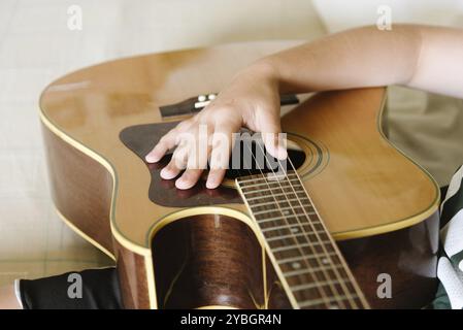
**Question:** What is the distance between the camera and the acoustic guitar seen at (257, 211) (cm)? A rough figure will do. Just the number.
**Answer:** 97

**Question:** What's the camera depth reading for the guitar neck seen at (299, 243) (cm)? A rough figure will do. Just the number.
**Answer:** 93

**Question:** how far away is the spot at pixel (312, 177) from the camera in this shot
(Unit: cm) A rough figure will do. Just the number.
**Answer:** 104

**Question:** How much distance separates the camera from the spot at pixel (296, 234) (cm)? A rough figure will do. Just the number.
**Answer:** 94

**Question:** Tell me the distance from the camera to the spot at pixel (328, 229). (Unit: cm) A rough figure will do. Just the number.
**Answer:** 96

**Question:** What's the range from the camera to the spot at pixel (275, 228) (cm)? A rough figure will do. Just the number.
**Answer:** 95

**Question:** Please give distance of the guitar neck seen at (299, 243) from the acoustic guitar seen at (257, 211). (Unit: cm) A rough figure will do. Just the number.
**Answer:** 6

